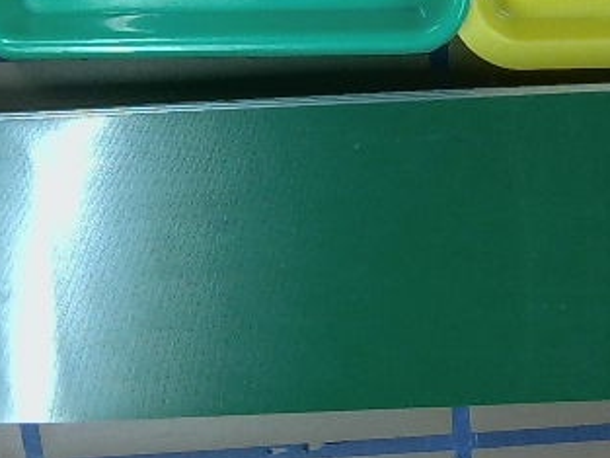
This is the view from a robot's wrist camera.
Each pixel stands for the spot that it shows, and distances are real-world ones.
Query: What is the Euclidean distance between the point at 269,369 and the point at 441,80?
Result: About 16.9 cm apart.
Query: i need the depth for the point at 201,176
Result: About 42.2 cm.
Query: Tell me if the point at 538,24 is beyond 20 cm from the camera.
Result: Yes.
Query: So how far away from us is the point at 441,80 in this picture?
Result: I'd estimate 46.3 cm.
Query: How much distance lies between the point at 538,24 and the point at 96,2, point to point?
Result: About 22.5 cm, straight-line.
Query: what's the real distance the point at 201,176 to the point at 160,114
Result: That's roughly 3.4 cm.
